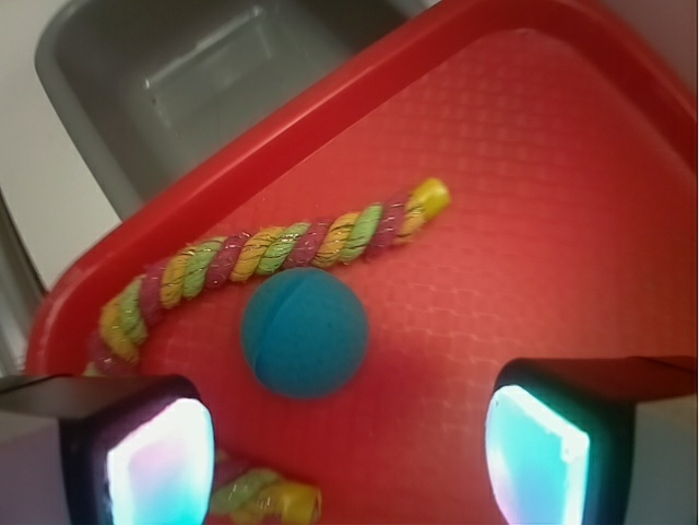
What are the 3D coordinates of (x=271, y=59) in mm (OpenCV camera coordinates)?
(-33, -113, 192)

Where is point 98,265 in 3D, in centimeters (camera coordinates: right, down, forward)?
(-9.0, -0.1, 13.5)

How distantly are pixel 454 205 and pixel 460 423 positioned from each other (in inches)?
3.48

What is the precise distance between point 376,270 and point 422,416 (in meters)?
0.059

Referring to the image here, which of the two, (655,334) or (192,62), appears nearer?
(655,334)

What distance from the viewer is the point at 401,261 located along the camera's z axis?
0.490 feet

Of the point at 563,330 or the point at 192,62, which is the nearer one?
the point at 563,330

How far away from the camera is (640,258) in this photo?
0.144 m

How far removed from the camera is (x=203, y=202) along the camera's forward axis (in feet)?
0.477

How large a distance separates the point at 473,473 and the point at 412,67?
17.1cm

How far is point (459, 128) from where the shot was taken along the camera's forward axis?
0.523 feet

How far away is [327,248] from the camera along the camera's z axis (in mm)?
144

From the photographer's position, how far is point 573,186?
0.152 metres

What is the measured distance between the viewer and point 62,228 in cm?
17.1

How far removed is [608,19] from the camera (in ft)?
0.476

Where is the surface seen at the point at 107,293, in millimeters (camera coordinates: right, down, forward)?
(-91, 10, 142)

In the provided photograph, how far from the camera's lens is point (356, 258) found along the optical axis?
14.9 cm

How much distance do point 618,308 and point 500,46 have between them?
0.432 feet

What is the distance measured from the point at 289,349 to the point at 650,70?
0.197 metres

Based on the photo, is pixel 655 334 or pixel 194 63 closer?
pixel 655 334

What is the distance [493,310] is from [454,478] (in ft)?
0.217
